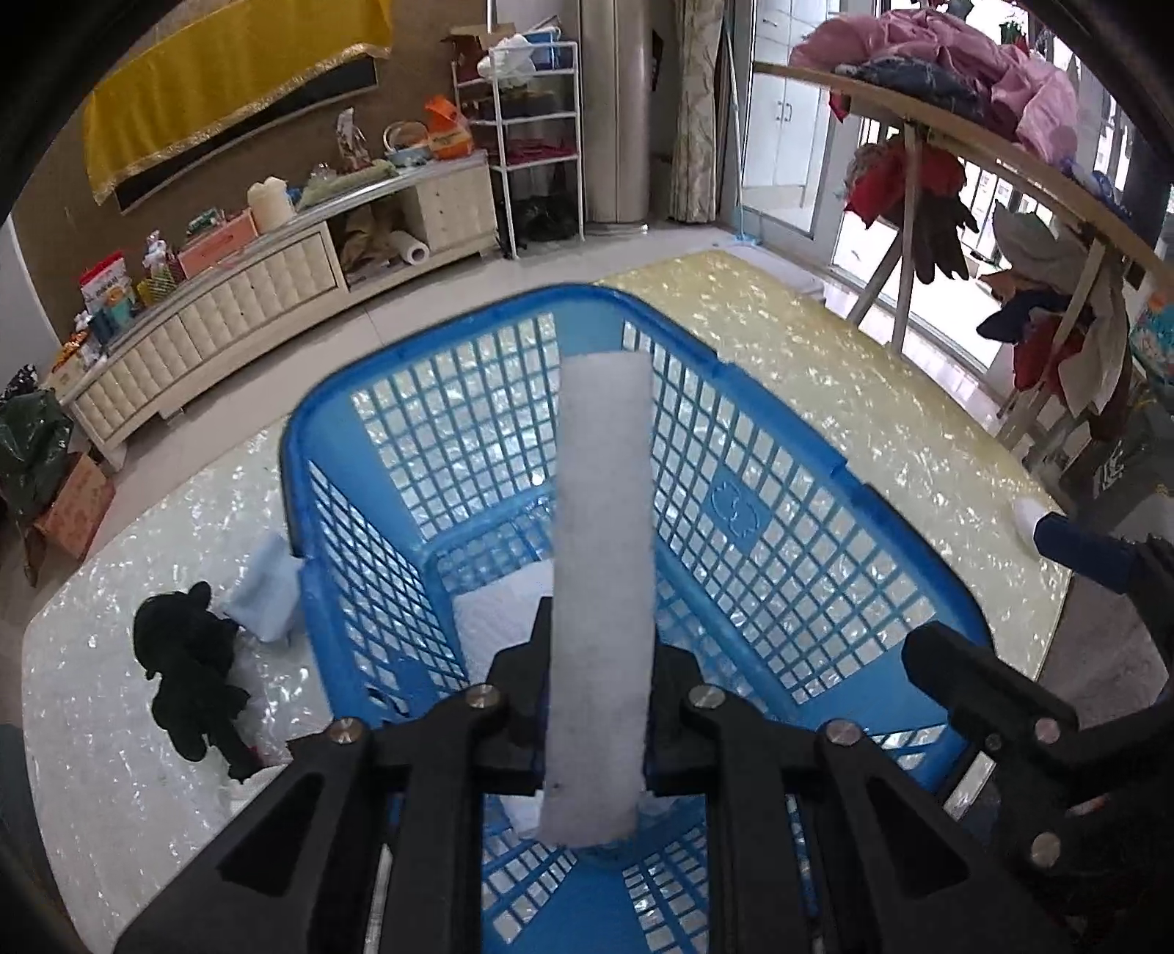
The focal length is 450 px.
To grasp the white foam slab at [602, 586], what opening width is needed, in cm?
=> 1.7 cm
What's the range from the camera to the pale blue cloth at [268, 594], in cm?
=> 23.1 cm
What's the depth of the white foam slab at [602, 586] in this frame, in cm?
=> 7.3 cm
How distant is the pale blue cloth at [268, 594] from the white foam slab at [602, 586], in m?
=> 0.269 m
